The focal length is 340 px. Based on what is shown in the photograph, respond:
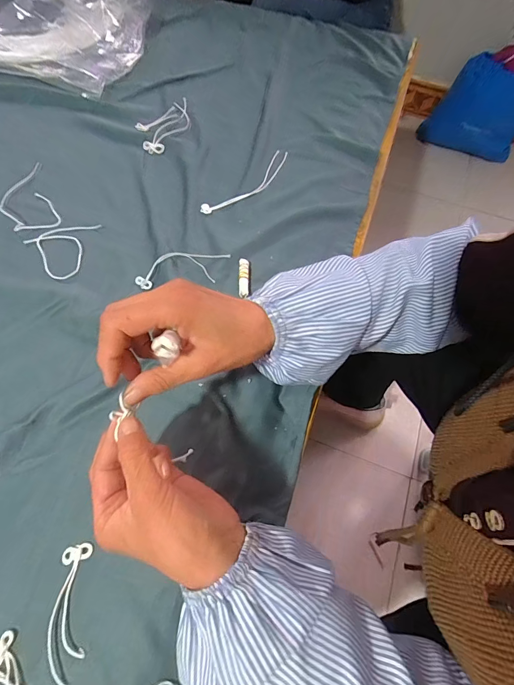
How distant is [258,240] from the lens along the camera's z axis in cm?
47.8

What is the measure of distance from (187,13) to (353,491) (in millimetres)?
1146

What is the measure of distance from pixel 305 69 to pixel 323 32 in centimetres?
13.2

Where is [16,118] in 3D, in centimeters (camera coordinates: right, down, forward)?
(-42.0, -39.4, 62.7)

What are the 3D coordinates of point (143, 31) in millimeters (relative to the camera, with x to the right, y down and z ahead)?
(-242, -671, 754)

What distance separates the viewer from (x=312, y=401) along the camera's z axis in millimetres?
384

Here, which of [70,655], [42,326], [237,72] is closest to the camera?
[70,655]

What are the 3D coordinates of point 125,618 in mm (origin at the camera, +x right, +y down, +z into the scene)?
(-111, 236, 301)

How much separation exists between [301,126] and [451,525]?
648 millimetres

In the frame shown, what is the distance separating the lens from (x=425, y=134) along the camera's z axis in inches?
53.96

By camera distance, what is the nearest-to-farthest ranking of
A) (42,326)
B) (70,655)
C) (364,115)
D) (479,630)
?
(479,630)
(70,655)
(42,326)
(364,115)

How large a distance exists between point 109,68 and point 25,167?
0.288 m

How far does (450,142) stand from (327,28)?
0.878m

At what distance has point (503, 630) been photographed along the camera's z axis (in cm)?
19.1

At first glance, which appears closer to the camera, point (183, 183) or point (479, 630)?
point (479, 630)

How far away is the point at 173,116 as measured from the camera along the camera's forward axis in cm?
63.4

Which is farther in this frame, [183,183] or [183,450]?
[183,183]

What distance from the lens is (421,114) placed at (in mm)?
1543

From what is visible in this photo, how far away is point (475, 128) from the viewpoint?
129.7cm

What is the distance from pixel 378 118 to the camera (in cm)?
63.2

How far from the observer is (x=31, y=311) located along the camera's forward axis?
439 mm

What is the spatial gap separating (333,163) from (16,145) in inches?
21.00
